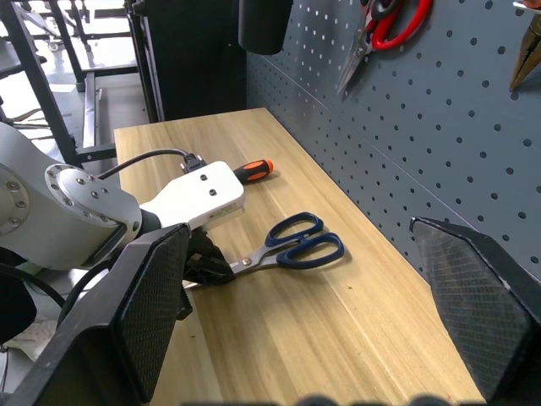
Question: Give me the range from the camera to the surface at (149, 25). (Unit: mm) Use a full sentence.
Answer: Relative to the camera, the surface at (149, 25) sits at a depth of 682 millimetres.

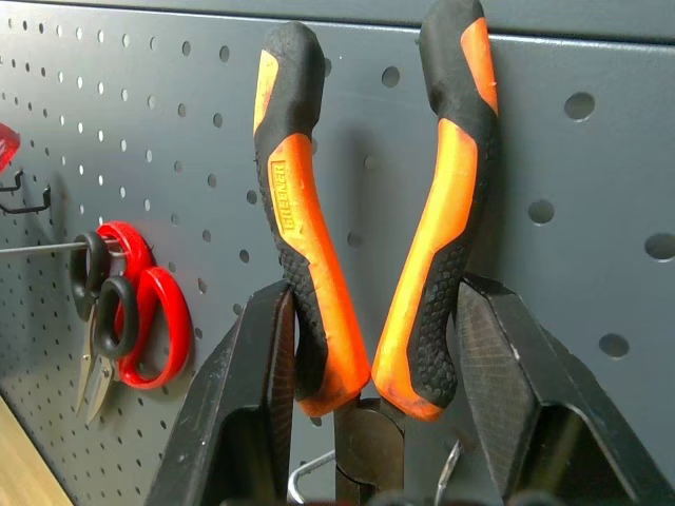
Question: Give me the range from the camera to the surface at (198, 349). (Unit: mm) Use a full sentence.
Answer: Relative to the camera, the surface at (198, 349) sits at a depth of 190 millimetres.

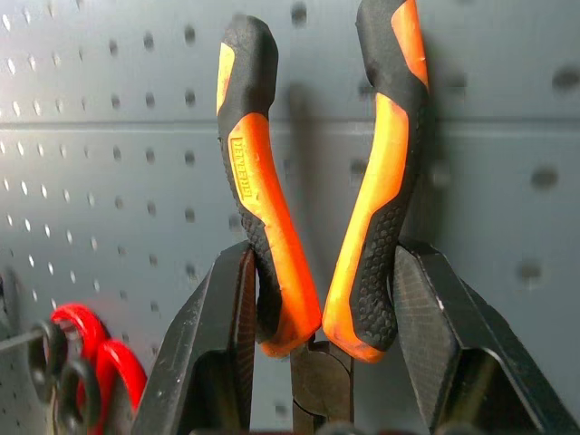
Question: Give me the range from the camera to the surface at (478, 80). (Unit: mm) Use a full sentence.
Answer: Relative to the camera, the surface at (478, 80) sits at a depth of 89 millimetres.

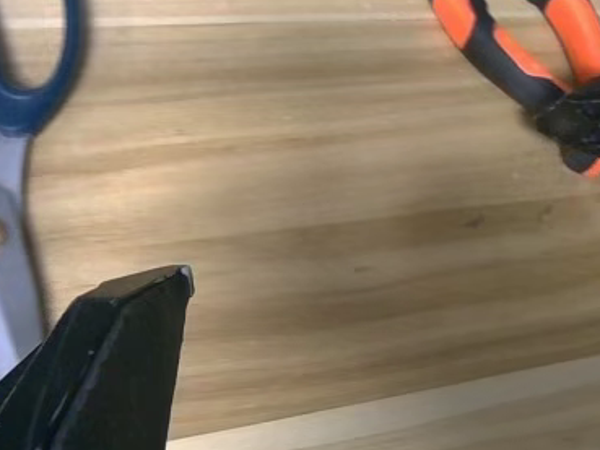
Question: Give me the range from the camera to the surface at (200, 259). (Unit: mm) Use a full sentence.
Answer: Relative to the camera, the surface at (200, 259) sits at a depth of 198 millimetres.

